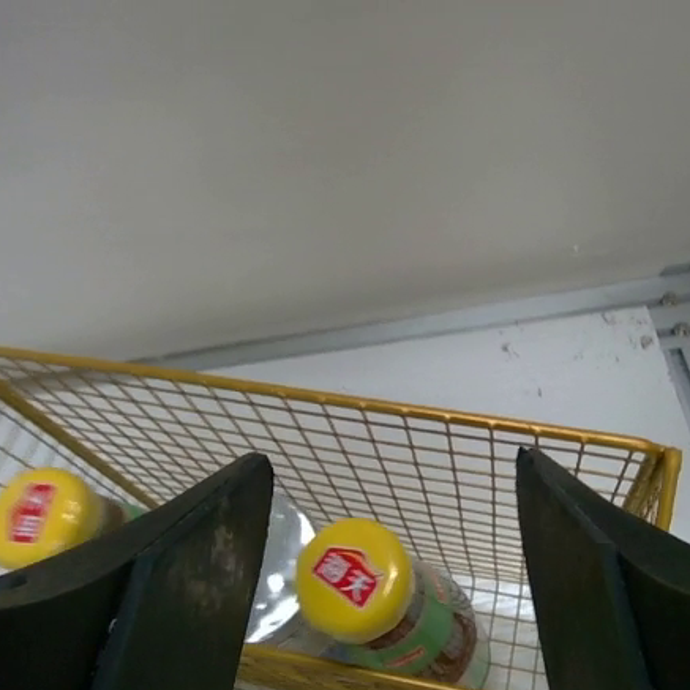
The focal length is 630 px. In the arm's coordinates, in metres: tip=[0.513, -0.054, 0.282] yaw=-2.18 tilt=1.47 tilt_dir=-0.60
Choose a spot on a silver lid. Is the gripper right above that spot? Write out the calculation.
Silver lid: at (273, 619)
Where the gripper would land: (433, 575)
Error right in the image ~ -0.052 m
Error up in the image ~ -0.017 m
Image right, in the arm's axes = (cos(yaw), sin(yaw)) = (cos(-2.18), sin(-2.18)) = (-0.572, -0.820)
Image up, in the arm's axes = (-sin(yaw), cos(yaw)) = (0.820, -0.572)
Move = error right * image right + error up * image up = -0.052 * (-0.572, -0.820) + (-0.017) * (0.820, -0.572) = (0.016, 0.052) m
New position = tip + move = (0.513, -0.054) + (0.016, 0.052) = (0.529, -0.002) m
Length of the move = sqrt(0.016**2 + 0.052**2) = 0.054 m
Lined up (within 0.02 m)? 0.054 >= 0.02, so no
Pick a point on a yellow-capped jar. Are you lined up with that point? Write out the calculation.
Yellow-capped jar: at (49, 512)
Where the gripper would land: (433, 575)
Error right in the image ~ -0.112 m
Error up in the image ~ 0.007 m
Image right, in the arm's axes = (cos(yaw), sin(yaw)) = (cos(-2.18), sin(-2.18)) = (-0.572, -0.820)
Image up, in the arm's axes = (-sin(yaw), cos(yaw)) = (0.820, -0.572)
Move = error right * image right + error up * image up = -0.112 * (-0.572, -0.820) + 0.007 * (0.820, -0.572) = (0.070, 0.088) m
New position = tip + move = (0.513, -0.054) + (0.070, 0.088) = (0.583, 0.034) m
Length of the move = sqrt(0.070**2 + 0.088**2) = 0.112 m
Lined up (within 0.02 m)? 0.112 >= 0.02, so no
